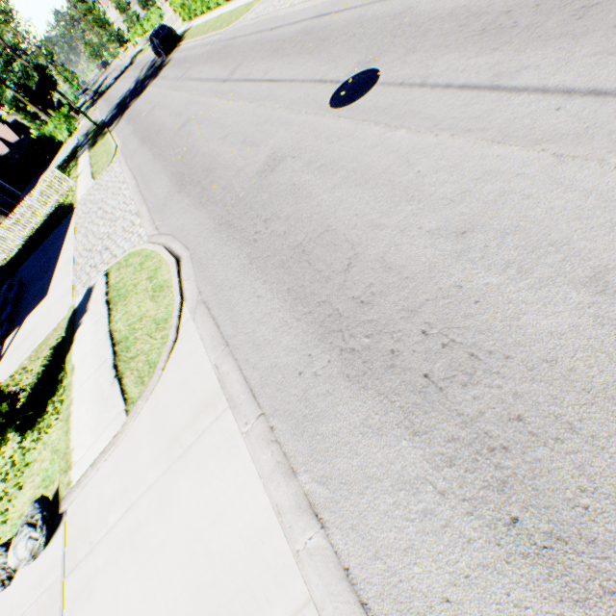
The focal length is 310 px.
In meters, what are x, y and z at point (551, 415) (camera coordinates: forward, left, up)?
(2.32, -1.83, -0.81)

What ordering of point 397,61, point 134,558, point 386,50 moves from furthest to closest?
point 386,50 > point 397,61 > point 134,558

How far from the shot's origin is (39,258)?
48.0 ft

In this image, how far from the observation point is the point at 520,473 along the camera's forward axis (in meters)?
2.26

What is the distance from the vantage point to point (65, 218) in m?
15.8

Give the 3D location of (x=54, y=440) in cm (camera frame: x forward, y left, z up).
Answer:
(600, 494, -258)

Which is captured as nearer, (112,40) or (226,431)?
(226,431)

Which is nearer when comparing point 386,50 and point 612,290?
point 612,290

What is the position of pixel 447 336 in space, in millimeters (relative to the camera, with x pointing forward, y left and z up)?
(2990, -1350, -276)

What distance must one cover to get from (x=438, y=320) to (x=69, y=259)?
13.6m

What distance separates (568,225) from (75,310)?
10.5 metres

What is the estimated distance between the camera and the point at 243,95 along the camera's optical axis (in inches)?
392

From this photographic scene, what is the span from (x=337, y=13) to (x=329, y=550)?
12377mm

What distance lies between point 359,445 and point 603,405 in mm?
1881

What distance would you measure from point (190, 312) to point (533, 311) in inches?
198

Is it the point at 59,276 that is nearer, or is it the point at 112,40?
the point at 59,276

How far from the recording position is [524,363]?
2562 mm

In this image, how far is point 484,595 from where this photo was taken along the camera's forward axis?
81.2 inches

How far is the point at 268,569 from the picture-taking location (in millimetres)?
2832

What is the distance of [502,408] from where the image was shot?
8.18 ft

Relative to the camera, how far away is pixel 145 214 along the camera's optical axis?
31.1 ft

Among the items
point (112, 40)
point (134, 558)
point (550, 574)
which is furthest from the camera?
point (112, 40)

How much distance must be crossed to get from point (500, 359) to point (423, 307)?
34.1 inches
